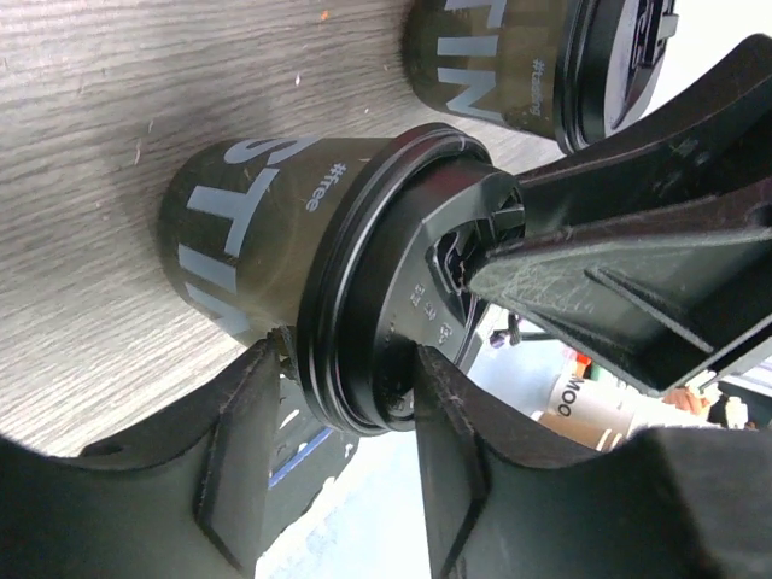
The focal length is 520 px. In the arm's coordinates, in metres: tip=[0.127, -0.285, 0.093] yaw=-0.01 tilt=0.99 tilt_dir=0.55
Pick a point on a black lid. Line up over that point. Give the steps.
Black lid: at (624, 27)
Going straight down, the gripper lands at: (343, 355)
Gap right in the image ≈ 0.144 m
Gap up in the image ≈ 0.089 m
Image right, in the arm's axes = (cos(yaw), sin(yaw)) = (cos(-0.01), sin(-0.01)) = (1.000, -0.010)
Image up, in the arm's axes = (-sin(yaw), cos(yaw)) = (0.010, 1.000)
Move = gap right × image right + gap up × image up = 0.144 × (1.000, -0.010) + 0.089 × (0.010, 1.000) = (0.145, 0.088) m
Target = tip + move = (0.127, -0.285) + (0.145, 0.088) = (0.272, -0.197) m
Length of the move = √(0.145² + 0.088²) = 0.170 m
Lined up already (within 0.02 m)? 0.170 ≥ 0.02, so no
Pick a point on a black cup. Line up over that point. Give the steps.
Black cup: at (542, 66)
Going straight down, the gripper lands at: (343, 355)
Gap right in the image ≈ 0.124 m
Gap up in the image ≈ 0.075 m
Image right, in the arm's axes = (cos(yaw), sin(yaw)) = (cos(-0.01), sin(-0.01)) = (1.000, -0.010)
Image up, in the arm's axes = (-sin(yaw), cos(yaw)) = (0.010, 1.000)
Move = gap right × image right + gap up × image up = 0.124 × (1.000, -0.010) + 0.075 × (0.010, 1.000) = (0.125, 0.074) m
Target = tip + move = (0.127, -0.285) + (0.125, 0.074) = (0.252, -0.211) m
Length of the move = √(0.125² + 0.074²) = 0.145 m
Lined up already (within 0.02 m)? 0.145 ≥ 0.02, so no
